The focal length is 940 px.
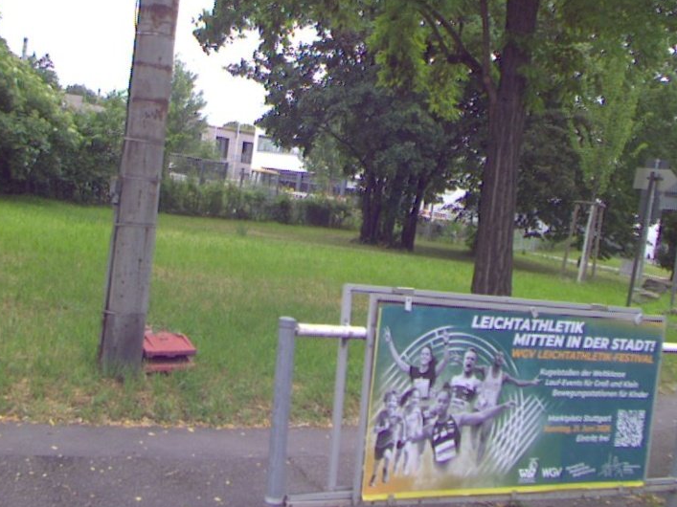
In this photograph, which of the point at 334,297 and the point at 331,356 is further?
the point at 334,297

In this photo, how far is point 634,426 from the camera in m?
5.12

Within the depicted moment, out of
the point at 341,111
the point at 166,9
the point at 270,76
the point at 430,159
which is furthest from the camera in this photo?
the point at 270,76

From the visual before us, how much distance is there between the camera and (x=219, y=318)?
9219 millimetres

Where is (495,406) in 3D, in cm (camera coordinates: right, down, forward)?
(74, 70, 462)

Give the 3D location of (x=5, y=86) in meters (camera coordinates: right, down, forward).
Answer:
(-8.26, -3.98, 22.71)

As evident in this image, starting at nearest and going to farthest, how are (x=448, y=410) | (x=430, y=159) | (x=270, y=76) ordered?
1. (x=448, y=410)
2. (x=430, y=159)
3. (x=270, y=76)

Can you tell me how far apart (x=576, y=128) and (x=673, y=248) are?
1955 cm

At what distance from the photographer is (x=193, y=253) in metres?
15.9

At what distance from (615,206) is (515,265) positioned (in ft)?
65.4

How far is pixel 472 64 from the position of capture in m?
12.9

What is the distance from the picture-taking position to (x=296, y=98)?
91.7 feet

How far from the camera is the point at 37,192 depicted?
2799 cm

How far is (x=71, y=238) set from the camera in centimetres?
1500

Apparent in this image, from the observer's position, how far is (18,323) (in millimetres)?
7532

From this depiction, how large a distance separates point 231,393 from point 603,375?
2.46m

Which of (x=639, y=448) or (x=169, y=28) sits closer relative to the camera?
(x=639, y=448)

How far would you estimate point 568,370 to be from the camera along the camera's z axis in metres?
4.86

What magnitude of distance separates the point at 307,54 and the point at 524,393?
23.8 m

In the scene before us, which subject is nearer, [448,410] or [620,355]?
[448,410]

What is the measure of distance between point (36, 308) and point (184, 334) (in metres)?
2.12

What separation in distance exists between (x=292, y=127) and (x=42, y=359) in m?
21.9

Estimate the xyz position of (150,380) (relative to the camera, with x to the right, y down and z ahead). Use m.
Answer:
(-1.25, 0.81, 6.20)
